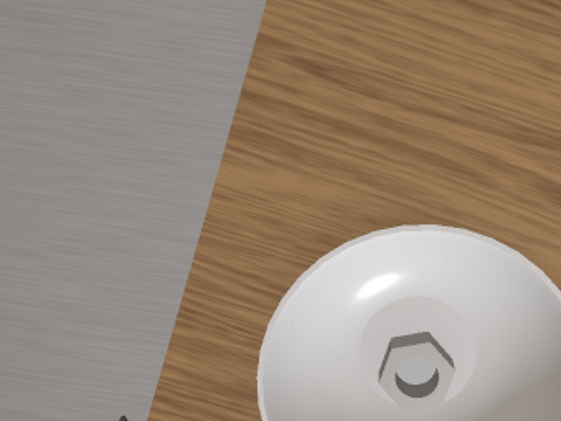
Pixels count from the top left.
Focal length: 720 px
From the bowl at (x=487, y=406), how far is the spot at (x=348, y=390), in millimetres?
83

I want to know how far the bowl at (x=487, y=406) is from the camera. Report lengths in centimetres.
41.6

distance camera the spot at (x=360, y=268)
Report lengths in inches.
15.9

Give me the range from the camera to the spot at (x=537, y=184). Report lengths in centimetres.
40.3

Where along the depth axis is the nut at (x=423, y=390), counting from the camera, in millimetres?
414

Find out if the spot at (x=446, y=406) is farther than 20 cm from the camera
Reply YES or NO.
YES

